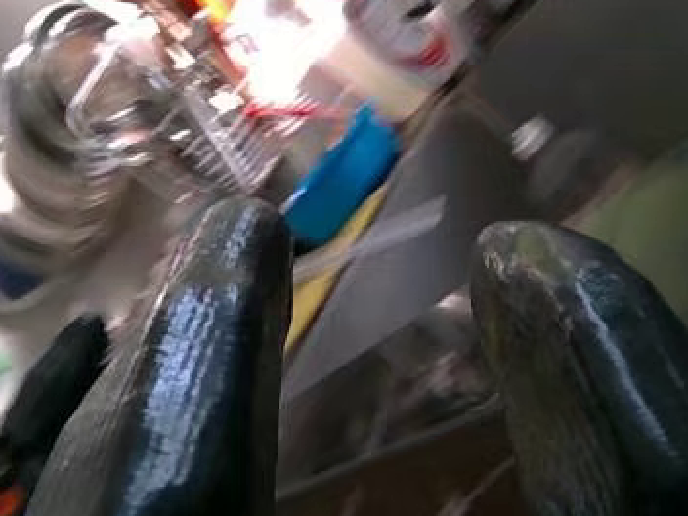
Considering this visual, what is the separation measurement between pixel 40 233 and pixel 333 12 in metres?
0.45

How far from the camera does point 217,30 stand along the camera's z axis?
0.87m

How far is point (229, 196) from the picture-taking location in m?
0.89

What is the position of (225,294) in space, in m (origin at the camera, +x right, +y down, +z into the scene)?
(-0.011, 0.003, 0.071)

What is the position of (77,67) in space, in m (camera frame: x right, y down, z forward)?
(-0.297, -0.213, 0.868)

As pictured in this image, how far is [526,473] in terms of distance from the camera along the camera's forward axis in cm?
8.1

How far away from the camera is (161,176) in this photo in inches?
35.60

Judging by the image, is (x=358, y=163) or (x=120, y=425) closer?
(x=120, y=425)

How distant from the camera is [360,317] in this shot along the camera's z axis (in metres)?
0.64

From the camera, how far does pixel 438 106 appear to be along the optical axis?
760mm

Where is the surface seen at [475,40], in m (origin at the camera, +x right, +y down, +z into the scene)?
(0.124, -0.205, 0.727)

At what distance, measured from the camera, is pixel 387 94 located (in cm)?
84.1

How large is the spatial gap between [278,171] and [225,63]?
0.454 ft

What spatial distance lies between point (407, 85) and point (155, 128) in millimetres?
284

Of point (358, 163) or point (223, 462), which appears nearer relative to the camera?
point (223, 462)

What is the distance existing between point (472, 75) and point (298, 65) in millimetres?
247

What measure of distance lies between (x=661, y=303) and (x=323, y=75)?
2.814 ft

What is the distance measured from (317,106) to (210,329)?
34.53 inches

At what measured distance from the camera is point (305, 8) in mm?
834

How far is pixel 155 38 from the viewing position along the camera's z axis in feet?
2.80
